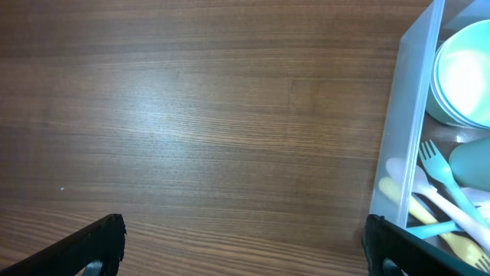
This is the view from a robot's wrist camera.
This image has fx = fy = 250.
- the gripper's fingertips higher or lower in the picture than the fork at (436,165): lower
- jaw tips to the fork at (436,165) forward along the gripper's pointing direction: 7.7 inches
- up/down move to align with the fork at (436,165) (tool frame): down by 3.8 inches
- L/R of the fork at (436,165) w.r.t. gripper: right
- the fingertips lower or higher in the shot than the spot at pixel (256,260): higher
